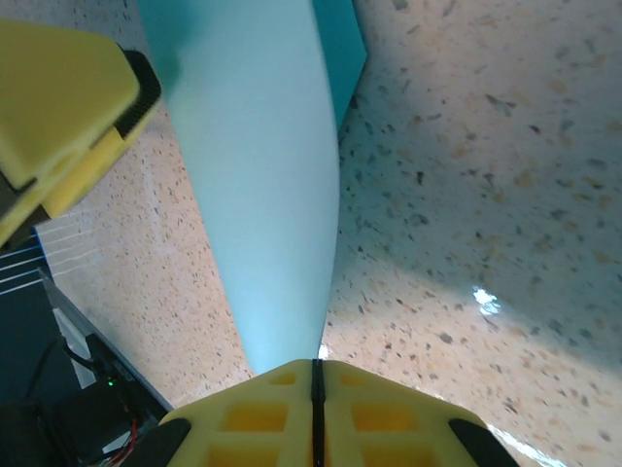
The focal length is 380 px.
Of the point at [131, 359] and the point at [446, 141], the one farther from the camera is the point at [131, 359].
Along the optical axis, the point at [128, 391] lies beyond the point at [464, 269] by 290 millimetres.
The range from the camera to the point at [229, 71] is 132 millimetres.
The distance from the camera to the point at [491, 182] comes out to 89 millimetres.
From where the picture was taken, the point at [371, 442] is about 57 millimetres away.
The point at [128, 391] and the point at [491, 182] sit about 419 millimetres from each other.
